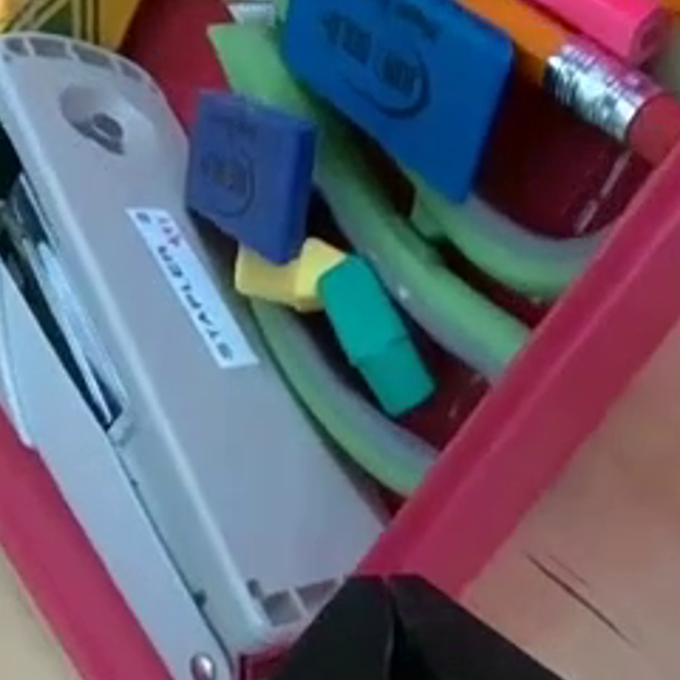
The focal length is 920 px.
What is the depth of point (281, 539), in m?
0.132
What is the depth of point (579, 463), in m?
0.132
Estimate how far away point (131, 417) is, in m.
0.136
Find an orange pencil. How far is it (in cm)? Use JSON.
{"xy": [568, 66], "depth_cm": 11.6}
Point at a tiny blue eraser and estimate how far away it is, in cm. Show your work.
Pixel: (247, 140)
Edge pixels: (239, 243), (259, 103)
Apparent span = √((259 − 239)² + (243 − 103)²) = 141 px
Real span ≈ 2.1 cm
Distance = focal length × real span ÷ apparent span = 920 × 2.1 ÷ 141 = 13.7 cm
